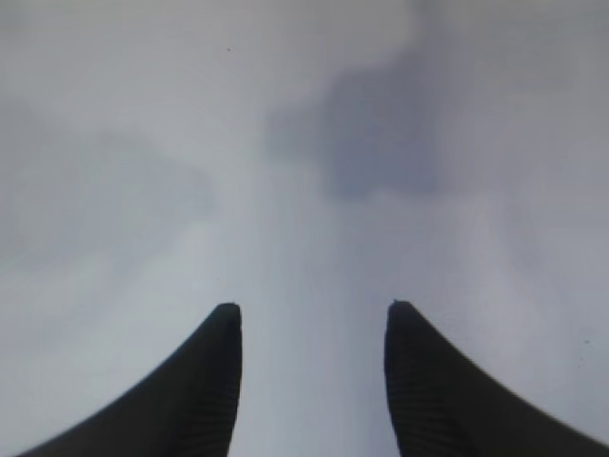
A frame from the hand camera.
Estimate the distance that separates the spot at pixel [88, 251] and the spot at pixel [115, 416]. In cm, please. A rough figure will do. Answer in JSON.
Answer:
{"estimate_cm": 18}
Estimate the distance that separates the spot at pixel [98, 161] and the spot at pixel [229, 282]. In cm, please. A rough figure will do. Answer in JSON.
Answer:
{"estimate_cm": 9}
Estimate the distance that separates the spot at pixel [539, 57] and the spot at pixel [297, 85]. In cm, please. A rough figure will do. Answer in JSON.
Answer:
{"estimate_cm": 13}
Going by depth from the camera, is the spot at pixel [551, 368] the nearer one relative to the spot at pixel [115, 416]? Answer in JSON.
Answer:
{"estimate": false}
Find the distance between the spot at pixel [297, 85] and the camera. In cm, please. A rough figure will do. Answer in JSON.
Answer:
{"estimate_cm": 24}
